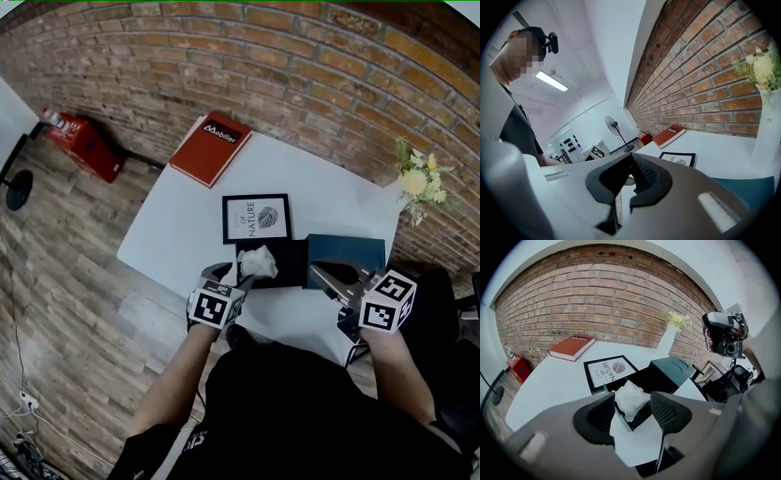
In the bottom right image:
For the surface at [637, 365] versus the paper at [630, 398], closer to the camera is the paper at [630, 398].
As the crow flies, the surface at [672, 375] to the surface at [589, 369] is 322 millimetres.
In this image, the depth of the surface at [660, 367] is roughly 274 millimetres.
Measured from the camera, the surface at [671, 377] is 233 millimetres away.
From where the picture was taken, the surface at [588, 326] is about 431 millimetres away.
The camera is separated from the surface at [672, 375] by 243 millimetres.
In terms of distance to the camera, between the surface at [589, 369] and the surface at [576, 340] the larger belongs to the surface at [576, 340].
